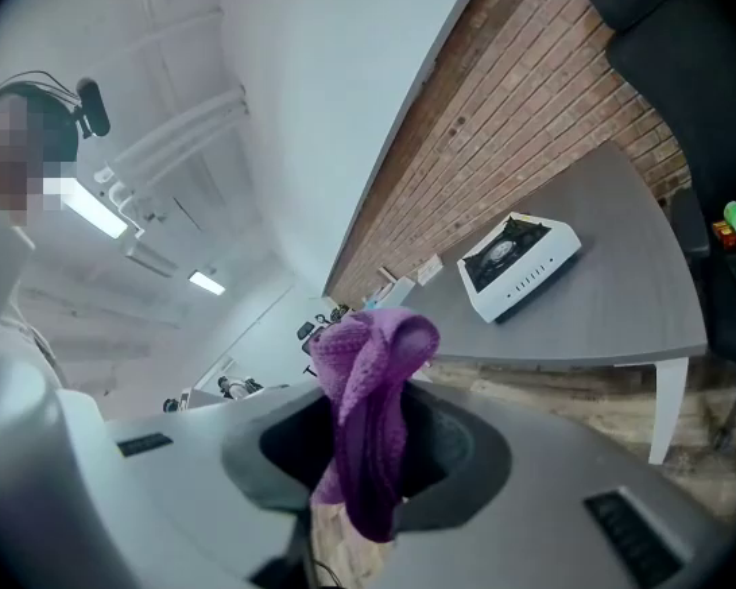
Operator: Tell me how far into the scene the cloth seen at 372,368 sits, measured from the camera. (in inches) Number only.
Robot: 2.5
Operator: Distance of pixel 232,209 from the lens? (in inches) Number only.
Robot: 99.4
Operator: Quick one: depth of pixel 348,384? (in inches) Number only.
Robot: 2.6
